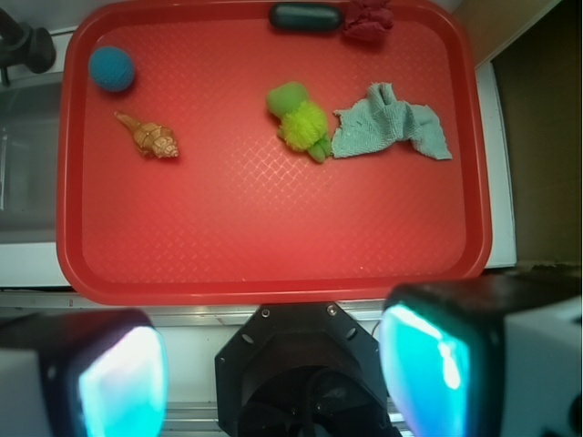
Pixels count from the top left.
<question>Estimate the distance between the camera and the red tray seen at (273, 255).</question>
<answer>About 282 millimetres.</answer>
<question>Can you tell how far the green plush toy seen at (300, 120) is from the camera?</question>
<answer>About 267 millimetres.</answer>
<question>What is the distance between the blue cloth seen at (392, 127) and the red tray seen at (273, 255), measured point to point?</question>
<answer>About 161 millimetres.</answer>
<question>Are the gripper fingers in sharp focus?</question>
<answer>The gripper fingers in the foreground are blurry, with bright bluish glare on them.</answer>
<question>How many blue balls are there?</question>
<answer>There is one blue ball.</answer>
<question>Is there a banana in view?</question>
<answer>No, there is no banana in view.</answer>
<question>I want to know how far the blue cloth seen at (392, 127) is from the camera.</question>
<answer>About 273 millimetres.</answer>
